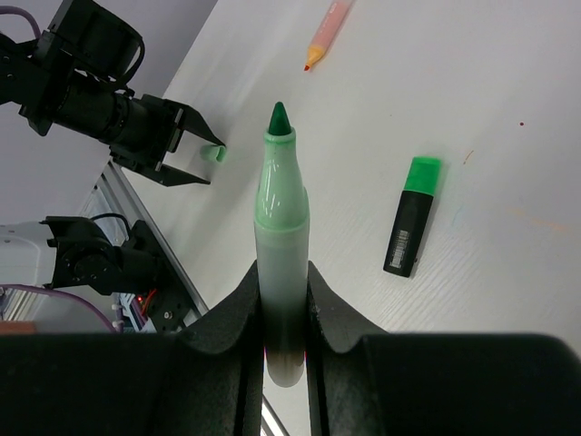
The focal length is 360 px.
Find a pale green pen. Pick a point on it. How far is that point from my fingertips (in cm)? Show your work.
Where the fingertips would meet: pixel (284, 269), depth ≈ 14.9 cm
Pale green pen: pixel (281, 211), depth ≈ 8.4 cm
Forward = object depth − fingertip depth = 8.4 − 14.9 = -6.5 cm
Right of the fingertips ≈ 0.0 cm
Down from the fingertips ≈ -2.3 cm
Total distance = √(forward² + right² + down²) = √((-6.5)² + 0.0² + (-2.3)²) = 6.9 cm
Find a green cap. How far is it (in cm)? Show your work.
Pixel: (424, 170)
Edge pixels: (419, 192), (426, 157)
Size in the image = √((426 − 419)² + (192 − 157)²) = 36 px
Actual size ≈ 3.2 cm
Depth = focal length × actual size ÷ size in the image = 360 × 3.2 ÷ 36 = 32.0 cm
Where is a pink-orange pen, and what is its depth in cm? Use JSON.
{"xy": [331, 23], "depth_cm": 42.0}
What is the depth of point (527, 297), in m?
0.25
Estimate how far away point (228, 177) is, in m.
0.48
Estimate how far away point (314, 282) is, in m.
0.12
